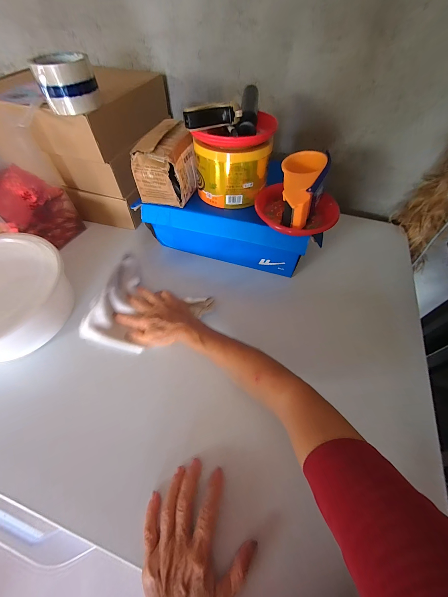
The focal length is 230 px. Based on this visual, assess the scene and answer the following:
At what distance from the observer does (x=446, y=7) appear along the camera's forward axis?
36.6 cm

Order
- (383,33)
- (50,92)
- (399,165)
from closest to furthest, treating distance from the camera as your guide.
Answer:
(50,92) < (383,33) < (399,165)

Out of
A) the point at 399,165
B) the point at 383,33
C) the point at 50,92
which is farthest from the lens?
the point at 399,165

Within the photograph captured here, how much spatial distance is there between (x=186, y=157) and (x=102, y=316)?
0.326 meters

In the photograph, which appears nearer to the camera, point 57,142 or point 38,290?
point 38,290

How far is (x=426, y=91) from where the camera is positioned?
0.433 m

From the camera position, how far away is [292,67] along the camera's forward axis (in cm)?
46.6

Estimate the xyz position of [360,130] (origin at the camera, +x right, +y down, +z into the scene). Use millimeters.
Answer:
(298, -368, 511)

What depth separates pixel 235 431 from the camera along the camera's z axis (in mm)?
342

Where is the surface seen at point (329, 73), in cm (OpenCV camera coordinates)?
(20.6, -43.9, 45.6)

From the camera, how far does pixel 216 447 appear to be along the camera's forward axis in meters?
0.341

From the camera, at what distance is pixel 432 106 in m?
0.440

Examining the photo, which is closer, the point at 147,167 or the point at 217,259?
the point at 147,167

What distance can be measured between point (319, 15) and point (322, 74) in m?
0.079

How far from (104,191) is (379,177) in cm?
65.1

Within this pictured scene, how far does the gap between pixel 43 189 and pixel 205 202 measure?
33.9 cm

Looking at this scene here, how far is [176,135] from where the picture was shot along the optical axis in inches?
16.09

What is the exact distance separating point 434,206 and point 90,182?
769mm

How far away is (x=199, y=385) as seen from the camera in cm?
36.7

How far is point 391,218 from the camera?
610 mm

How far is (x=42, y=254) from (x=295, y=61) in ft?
1.969

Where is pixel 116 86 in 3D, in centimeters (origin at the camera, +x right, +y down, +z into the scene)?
(-20.4, -40.4, 44.5)
